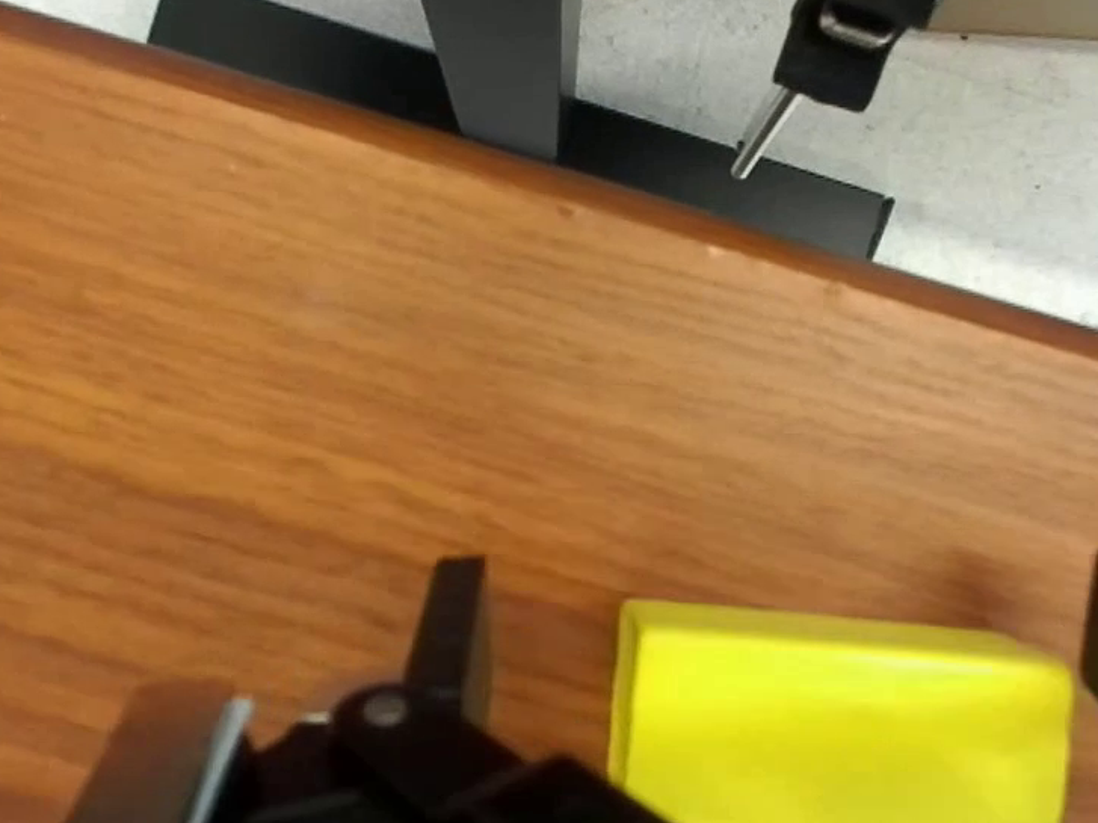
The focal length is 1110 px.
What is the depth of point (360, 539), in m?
0.181
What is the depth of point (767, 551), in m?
0.184
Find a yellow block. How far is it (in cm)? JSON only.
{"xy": [810, 724], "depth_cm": 15.7}
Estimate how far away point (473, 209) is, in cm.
17.9
